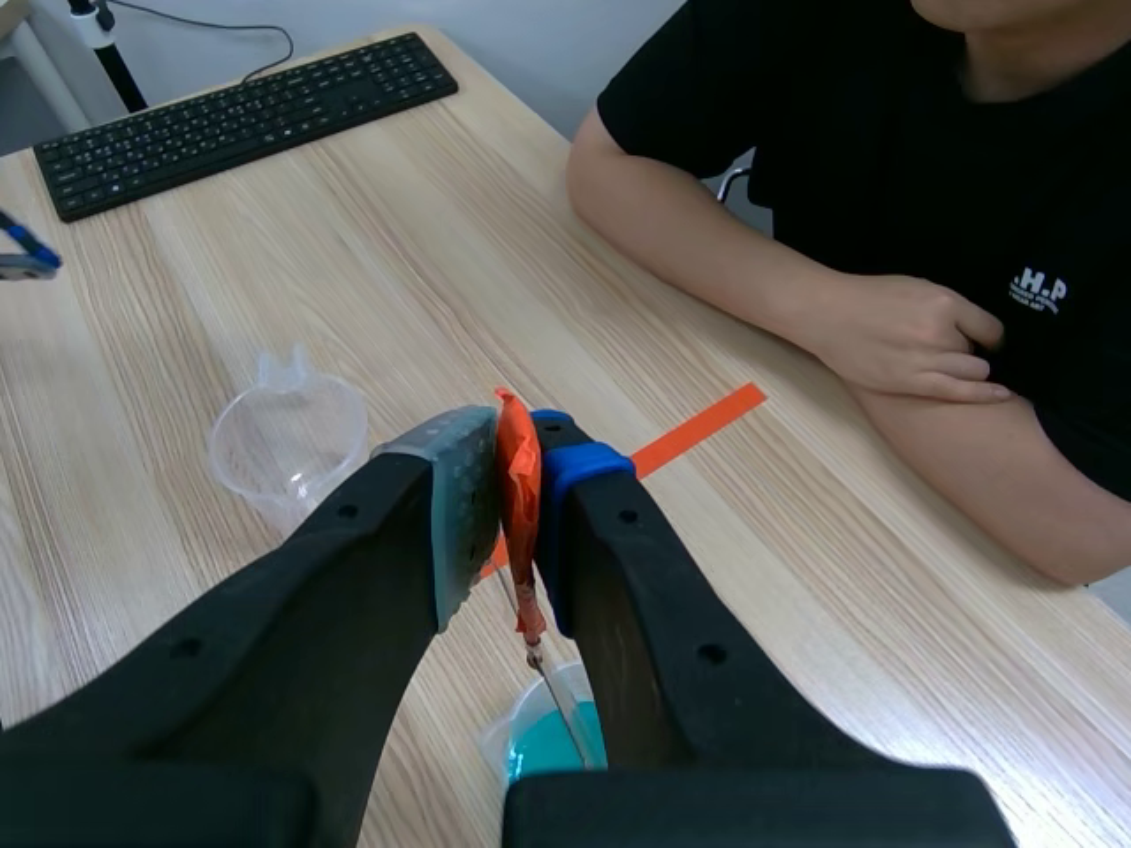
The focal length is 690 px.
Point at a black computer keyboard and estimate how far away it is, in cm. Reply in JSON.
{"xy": [99, 168], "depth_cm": 67.1}
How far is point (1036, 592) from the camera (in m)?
0.459
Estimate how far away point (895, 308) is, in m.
0.477
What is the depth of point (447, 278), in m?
0.616
